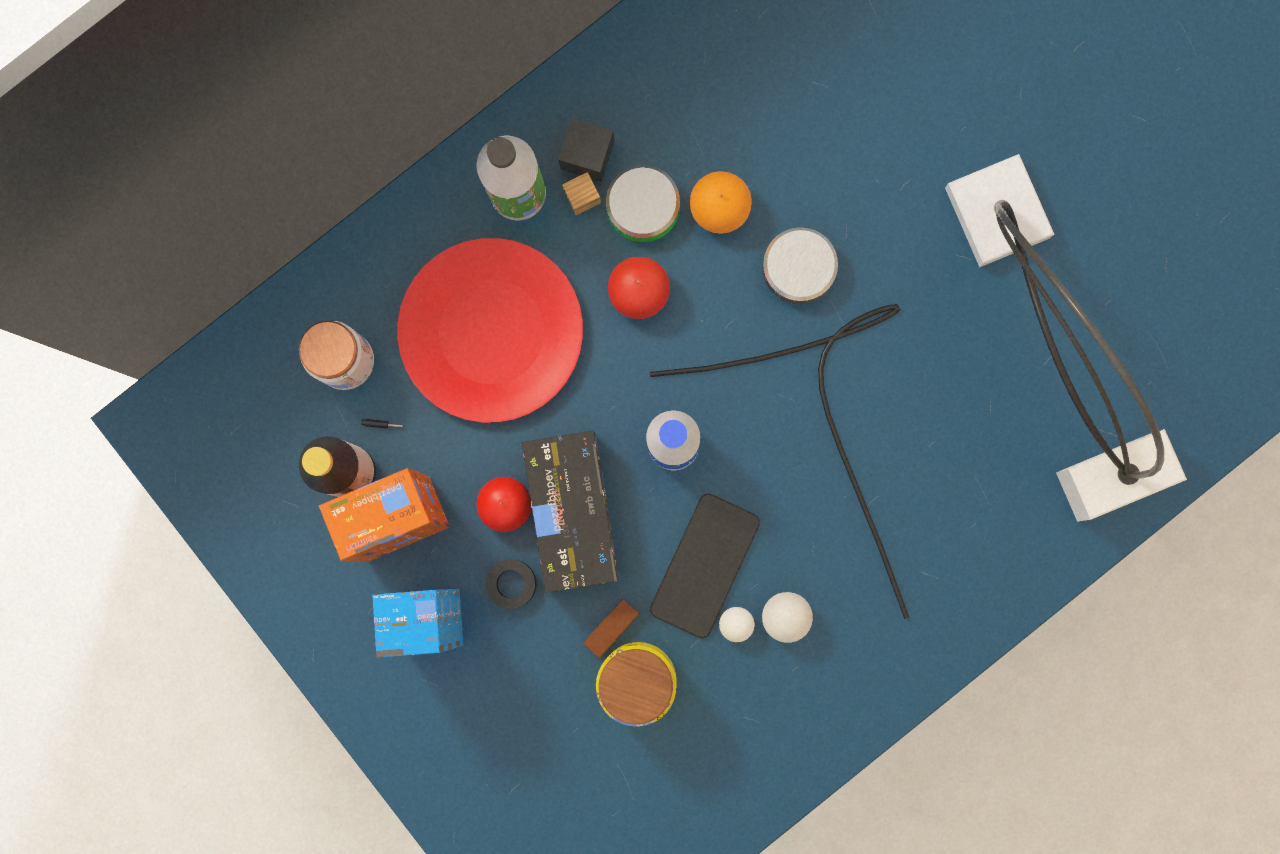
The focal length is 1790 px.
The can located at [643, 203] and the bottle located at [511, 177] sit about 0.19 m from each other.
The ball located at [787, 617] and the surface at [773, 464] sit about 0.18 m from each other.
The surface at [99, 737] and the surface at [932, 130] sit about 1.58 m from each other.
The surface at [248, 281] and the surface at [806, 250] sit about 0.89 m from each other.
The surface at [1072, 762] and the surface at [300, 235] sit about 1.39 m from each other.
Relative to the bottle located at [511, 177], the surface at [300, 235] is further back by 0.59 m.
The range from the camera to the can located at [643, 203] is 2.06 m.
